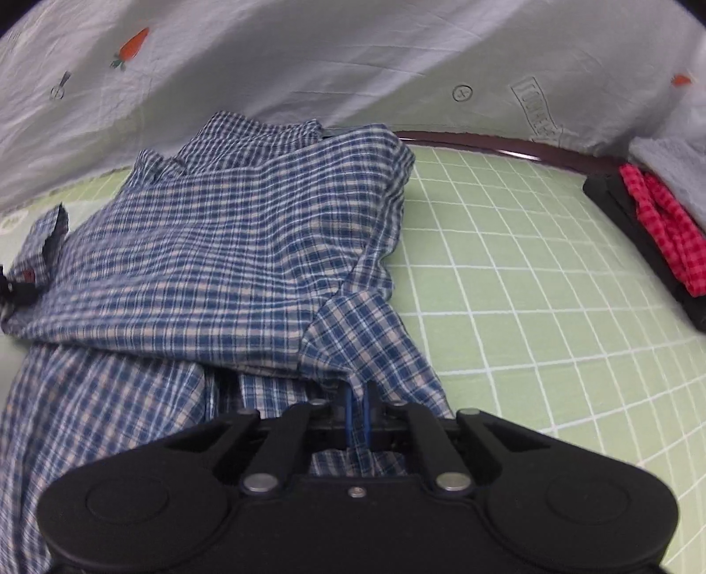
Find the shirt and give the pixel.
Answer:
[221,247]

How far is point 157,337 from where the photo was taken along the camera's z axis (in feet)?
0.468

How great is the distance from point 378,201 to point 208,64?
0.303 meters

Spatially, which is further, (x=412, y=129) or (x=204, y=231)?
(x=412, y=129)

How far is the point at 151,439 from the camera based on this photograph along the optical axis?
0.434 feet

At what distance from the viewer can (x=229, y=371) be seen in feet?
0.542

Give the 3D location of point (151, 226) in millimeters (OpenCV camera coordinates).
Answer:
(-167, -64, 218)

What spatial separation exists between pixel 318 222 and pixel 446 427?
0.152 meters

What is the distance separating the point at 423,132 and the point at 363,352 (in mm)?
361

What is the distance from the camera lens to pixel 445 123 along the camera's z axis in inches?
14.96

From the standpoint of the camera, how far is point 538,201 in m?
0.345

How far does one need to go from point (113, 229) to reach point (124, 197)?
0.040m

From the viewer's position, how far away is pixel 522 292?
244 mm

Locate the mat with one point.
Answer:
(530,309)

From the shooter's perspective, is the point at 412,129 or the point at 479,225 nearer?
the point at 479,225

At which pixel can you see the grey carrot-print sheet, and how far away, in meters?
(353,53), 0.307 meters

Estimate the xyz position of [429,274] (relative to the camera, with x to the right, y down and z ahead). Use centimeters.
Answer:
(5.3, -2.5, 24.8)

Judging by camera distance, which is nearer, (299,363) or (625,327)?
(299,363)

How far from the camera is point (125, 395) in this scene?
13.9 centimetres

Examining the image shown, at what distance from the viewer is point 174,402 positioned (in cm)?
13.6
